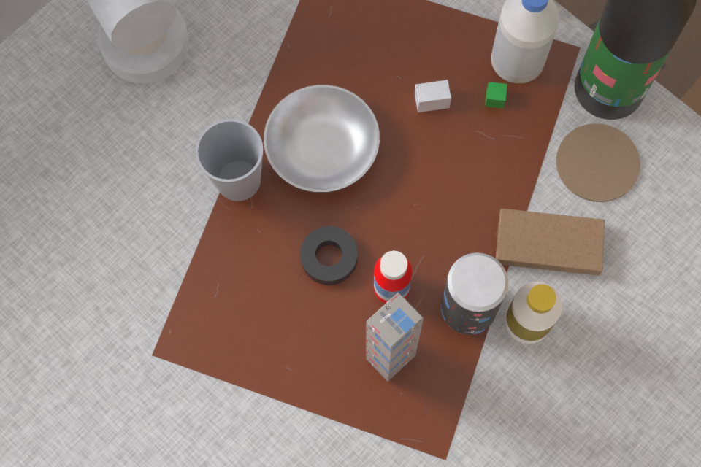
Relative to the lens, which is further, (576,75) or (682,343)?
(576,75)

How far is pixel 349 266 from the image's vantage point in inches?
51.51

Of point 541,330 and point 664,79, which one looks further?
point 664,79

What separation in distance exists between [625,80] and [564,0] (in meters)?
0.924

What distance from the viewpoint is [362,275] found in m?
1.325

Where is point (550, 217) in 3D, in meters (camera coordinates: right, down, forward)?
(0.239, -0.019, 1.322)

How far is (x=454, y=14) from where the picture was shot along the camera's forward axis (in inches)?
56.31

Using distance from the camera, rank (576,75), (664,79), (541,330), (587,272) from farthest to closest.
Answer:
(664,79)
(576,75)
(587,272)
(541,330)

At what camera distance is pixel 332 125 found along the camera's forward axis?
1.381 m

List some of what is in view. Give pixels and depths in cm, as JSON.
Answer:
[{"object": "box", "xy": [393, 336], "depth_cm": 110.6}, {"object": "bowl", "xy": [321, 138], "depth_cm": 137.6}]

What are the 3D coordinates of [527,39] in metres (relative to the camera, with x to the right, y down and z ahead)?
(0.207, -0.227, 1.292)

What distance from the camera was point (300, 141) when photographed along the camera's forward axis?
1374mm

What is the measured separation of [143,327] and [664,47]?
67.6 centimetres

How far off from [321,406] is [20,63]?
0.589 metres

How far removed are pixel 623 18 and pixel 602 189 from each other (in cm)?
25.1

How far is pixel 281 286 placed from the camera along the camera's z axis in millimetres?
1322

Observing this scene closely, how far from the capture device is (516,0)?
1288 millimetres

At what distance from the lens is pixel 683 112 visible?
4.544 feet
